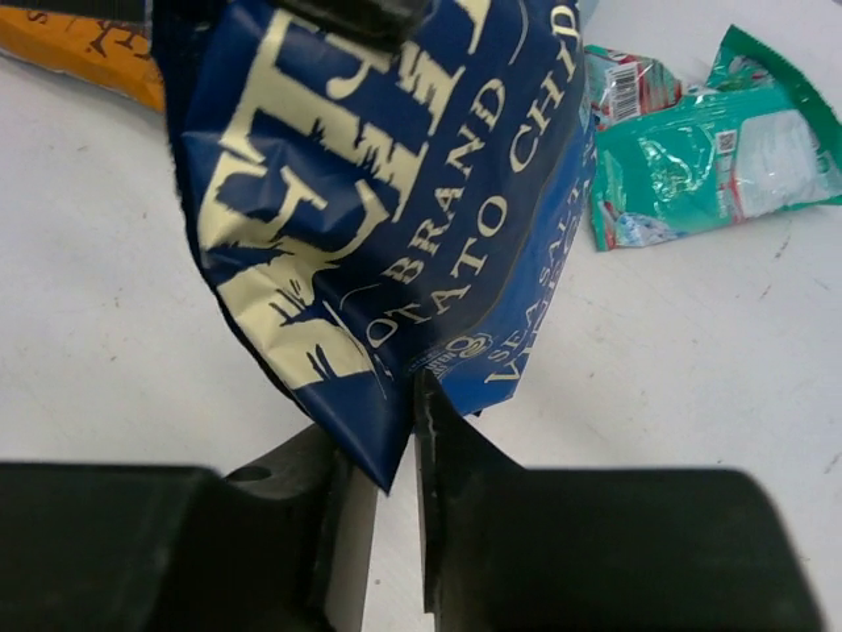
fingertip distance (the orange chip bag seen at (100, 52)) - 30.3 centimetres.
fingertip distance (the dark blue packet seen at (382, 203)) - 7.5 centimetres.
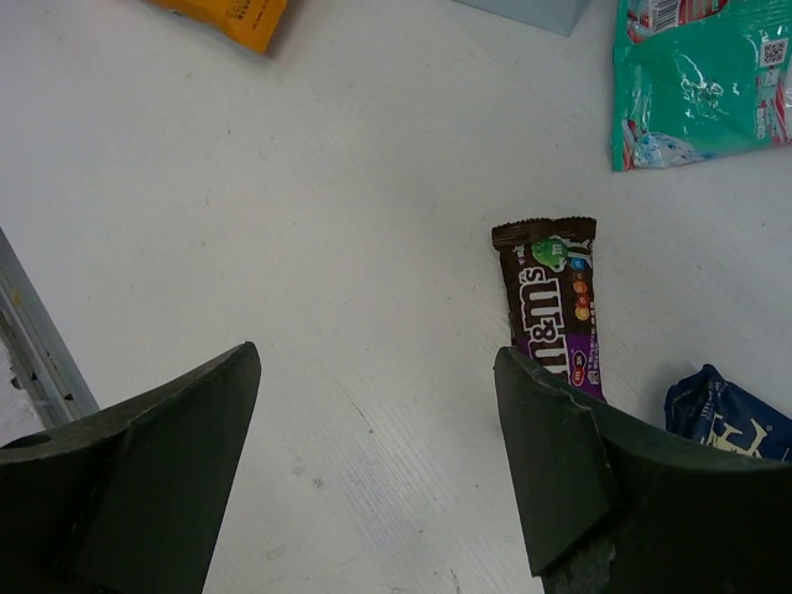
fingertip distance (the teal pouch seen at (702, 93)) - 26.2 centimetres.
fingertip distance (the brown packet seen at (546, 253)) - 17.5 centimetres.
